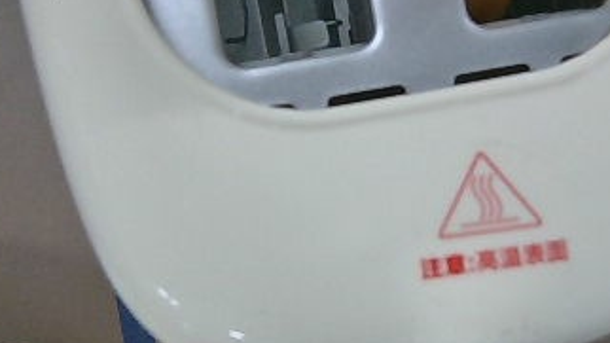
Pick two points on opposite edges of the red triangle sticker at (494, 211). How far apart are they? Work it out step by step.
True span ≈ 1.4 cm
Endpoints: (458, 193), (529, 229)
Apparent span = √((529 − 458)² + (229 − 193)²) = 80 px
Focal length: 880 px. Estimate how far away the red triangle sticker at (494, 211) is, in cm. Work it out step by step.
Depth = focal length × true span / apparent span = 880 × 1.4 / 80 = 15.4 cm
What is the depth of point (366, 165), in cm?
14.6
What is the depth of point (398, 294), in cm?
14.7
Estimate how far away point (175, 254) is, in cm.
14.5
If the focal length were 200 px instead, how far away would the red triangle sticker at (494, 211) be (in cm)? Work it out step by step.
Depth = focal length × true span / apparent span = 200 × 1.4 / 80 = 3.5 cm
